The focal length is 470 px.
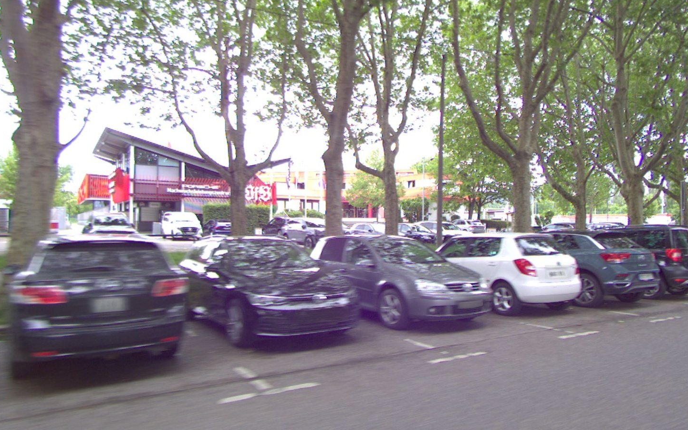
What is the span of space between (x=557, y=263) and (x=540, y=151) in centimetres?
2556

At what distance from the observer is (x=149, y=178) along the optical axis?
3769cm

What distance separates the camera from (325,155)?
11.5m

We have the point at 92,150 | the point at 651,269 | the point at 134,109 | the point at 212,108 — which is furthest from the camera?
the point at 92,150

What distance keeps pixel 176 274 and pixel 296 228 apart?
19.4 m

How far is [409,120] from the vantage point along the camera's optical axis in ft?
89.9

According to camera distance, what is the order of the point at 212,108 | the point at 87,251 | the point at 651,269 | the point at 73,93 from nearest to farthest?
the point at 87,251
the point at 651,269
the point at 73,93
the point at 212,108

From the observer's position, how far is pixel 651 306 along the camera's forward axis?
9.41 m

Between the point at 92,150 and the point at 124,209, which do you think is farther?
the point at 92,150

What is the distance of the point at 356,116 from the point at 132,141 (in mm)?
19751

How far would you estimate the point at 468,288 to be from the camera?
720 centimetres

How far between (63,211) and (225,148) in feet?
130

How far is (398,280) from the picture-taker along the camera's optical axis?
727 centimetres

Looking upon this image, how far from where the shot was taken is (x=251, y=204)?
1532 inches

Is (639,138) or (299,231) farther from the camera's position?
(639,138)

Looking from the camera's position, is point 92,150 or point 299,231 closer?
point 299,231

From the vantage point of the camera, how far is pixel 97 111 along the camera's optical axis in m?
15.6

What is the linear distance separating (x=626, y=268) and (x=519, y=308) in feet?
7.63

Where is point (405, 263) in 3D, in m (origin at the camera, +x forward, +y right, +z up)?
(7.61, 0.98, -0.75)

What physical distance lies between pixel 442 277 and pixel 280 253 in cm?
291

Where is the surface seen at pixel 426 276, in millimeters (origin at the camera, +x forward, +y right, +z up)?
(7266, 1262, -906)

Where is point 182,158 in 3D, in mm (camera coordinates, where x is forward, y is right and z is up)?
(38985, -13636, 4594)

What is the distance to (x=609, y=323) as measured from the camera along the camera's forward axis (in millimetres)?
7602
